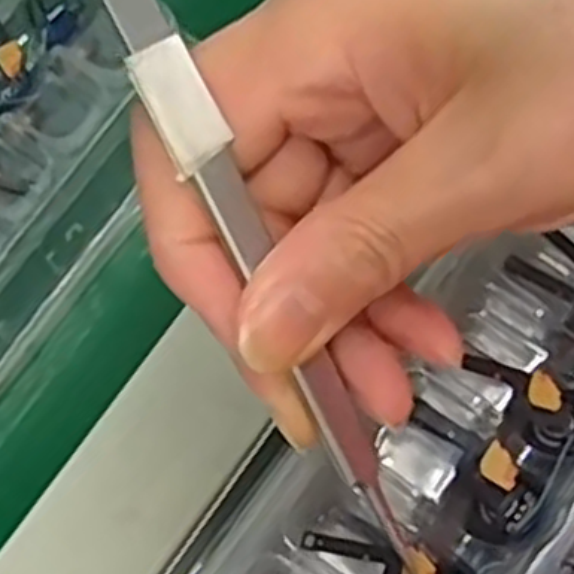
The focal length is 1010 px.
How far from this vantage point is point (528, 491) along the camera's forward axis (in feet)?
0.71

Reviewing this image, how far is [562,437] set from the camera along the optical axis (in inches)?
8.72

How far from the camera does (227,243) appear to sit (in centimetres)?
18.2

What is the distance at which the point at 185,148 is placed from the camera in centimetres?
17.5

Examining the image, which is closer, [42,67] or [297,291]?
[297,291]

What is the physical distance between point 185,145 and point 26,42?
14.6cm

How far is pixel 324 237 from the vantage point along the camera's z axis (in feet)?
0.59

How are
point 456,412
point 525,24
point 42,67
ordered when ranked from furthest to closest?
1. point 42,67
2. point 456,412
3. point 525,24

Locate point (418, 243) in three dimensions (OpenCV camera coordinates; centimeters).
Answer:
(2.3, -0.7, 17.9)

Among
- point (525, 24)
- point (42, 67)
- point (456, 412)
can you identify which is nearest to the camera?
point (525, 24)

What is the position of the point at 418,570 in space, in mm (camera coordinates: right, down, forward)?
(28, 61, 211)

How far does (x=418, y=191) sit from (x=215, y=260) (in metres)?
0.04

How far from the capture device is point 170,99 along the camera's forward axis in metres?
0.17

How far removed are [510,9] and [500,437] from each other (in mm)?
93

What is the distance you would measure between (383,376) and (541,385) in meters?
0.05

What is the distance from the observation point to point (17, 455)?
44.8 centimetres

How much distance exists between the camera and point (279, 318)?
0.577 feet

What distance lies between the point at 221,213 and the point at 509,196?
0.164 feet

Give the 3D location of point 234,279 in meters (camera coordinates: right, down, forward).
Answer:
(-0.009, -0.001, 0.183)

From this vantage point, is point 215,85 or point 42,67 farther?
point 42,67

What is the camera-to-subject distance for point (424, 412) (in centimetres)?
22.0
